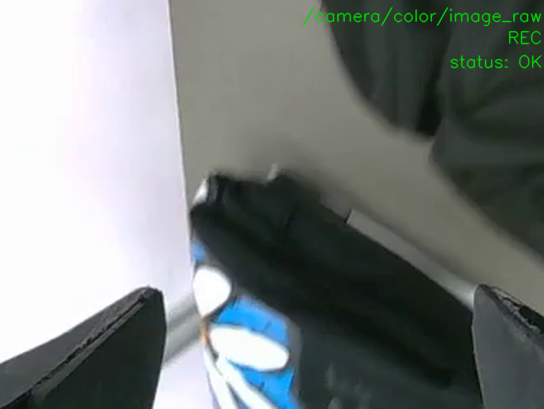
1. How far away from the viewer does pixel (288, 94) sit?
About 14.9 in
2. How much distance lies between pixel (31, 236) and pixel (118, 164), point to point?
About 3.0 in
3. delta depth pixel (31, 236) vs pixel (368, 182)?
About 3.0 in
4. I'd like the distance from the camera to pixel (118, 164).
About 18.3 in
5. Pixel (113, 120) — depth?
About 17.4 in
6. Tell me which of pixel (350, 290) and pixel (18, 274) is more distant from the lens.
Pixel (18, 274)
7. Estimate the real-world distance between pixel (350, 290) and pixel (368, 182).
About 2.7 in
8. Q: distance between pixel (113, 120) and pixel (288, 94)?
About 5.2 in
